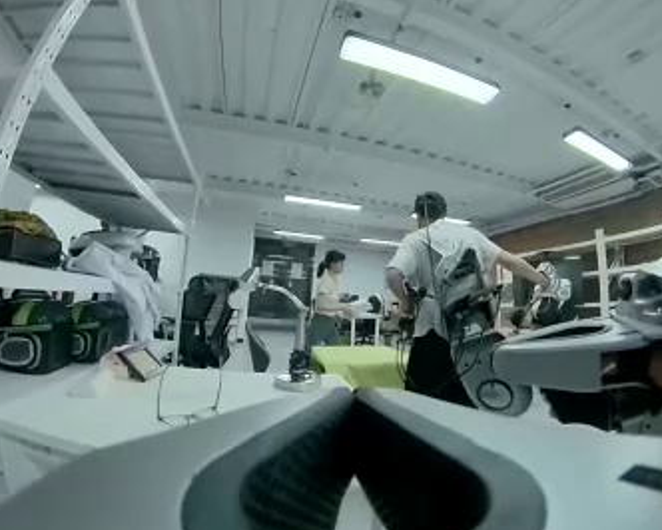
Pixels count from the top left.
Question: I need the depth offset of point x=517, y=226 relative to point x=216, y=339, please. A rough figure will do.
Answer: 207 cm

Question: Based on this photo, what's the distance between point x=216, y=339 and point x=517, y=226? A rough figure will do.
Answer: 502 cm

Question: What's nearer the camera in this picture, point x=274, y=267 or point x=575, y=54?
Answer: Point x=575, y=54

